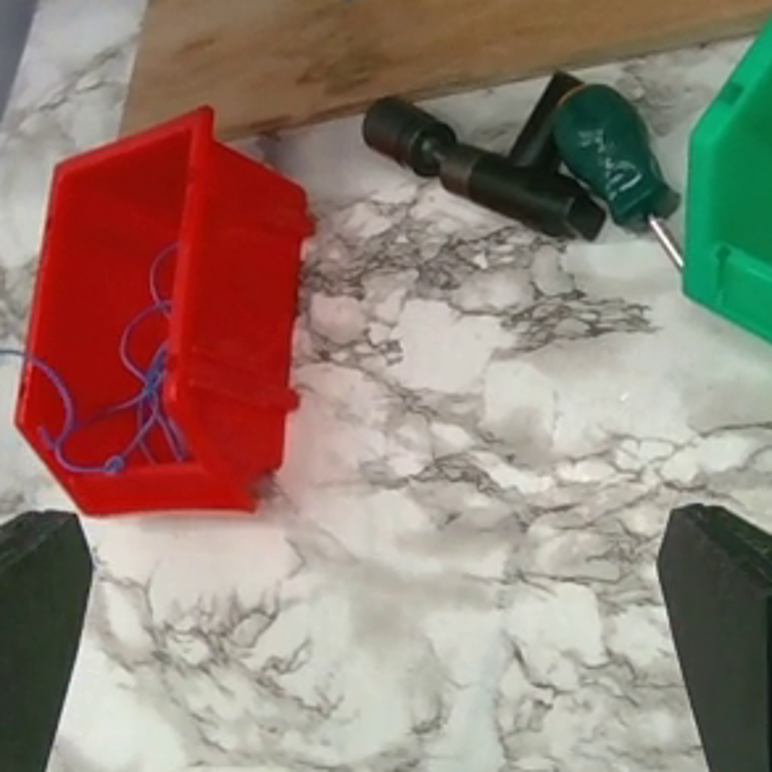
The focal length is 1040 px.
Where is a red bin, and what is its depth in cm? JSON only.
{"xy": [222, 217], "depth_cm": 47.1}
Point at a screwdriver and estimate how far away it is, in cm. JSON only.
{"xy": [544, 201], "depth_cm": 40.9}
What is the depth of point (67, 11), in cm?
73.2
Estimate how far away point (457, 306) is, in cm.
45.5
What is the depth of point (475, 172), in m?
0.436
